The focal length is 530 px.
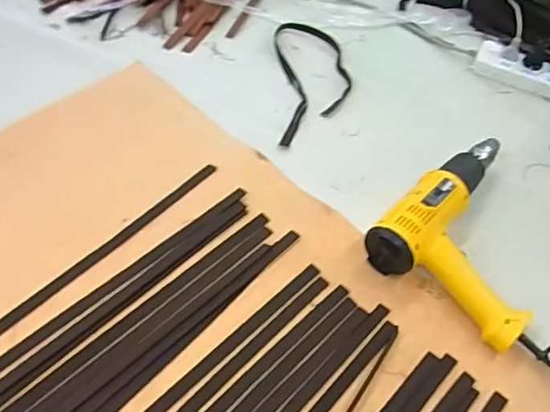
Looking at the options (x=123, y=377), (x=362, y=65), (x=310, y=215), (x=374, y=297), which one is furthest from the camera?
(x=362, y=65)

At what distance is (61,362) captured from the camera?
56.7 cm

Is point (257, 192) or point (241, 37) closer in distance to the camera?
point (257, 192)

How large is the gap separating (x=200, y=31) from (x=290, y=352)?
1.996ft

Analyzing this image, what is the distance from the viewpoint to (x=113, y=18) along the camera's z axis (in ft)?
3.109

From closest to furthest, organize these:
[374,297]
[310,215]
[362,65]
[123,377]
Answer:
[123,377] → [374,297] → [310,215] → [362,65]

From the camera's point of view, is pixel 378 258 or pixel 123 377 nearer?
pixel 123 377

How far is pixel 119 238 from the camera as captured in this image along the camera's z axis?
665 millimetres

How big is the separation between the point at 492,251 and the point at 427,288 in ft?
0.410

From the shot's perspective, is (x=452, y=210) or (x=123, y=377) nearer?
(x=123, y=377)

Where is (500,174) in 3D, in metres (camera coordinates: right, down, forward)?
(0.331, -0.046, 0.770)

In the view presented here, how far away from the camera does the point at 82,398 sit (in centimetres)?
54.3

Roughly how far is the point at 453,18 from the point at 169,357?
32.06 inches

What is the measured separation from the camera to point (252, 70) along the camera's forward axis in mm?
896

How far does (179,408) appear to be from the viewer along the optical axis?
0.542 meters

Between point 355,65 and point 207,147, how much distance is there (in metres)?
0.315

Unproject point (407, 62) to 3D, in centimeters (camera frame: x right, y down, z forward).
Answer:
(23.2, -25.2, 92.5)

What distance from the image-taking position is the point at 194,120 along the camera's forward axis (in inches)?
31.62

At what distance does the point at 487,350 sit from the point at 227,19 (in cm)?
71.1

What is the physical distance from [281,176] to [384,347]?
27.8cm

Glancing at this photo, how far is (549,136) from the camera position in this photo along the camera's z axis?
2.749ft

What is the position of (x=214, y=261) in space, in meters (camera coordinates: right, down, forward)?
(-0.075, 0.069, 0.657)

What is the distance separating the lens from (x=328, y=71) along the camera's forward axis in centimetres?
89.6
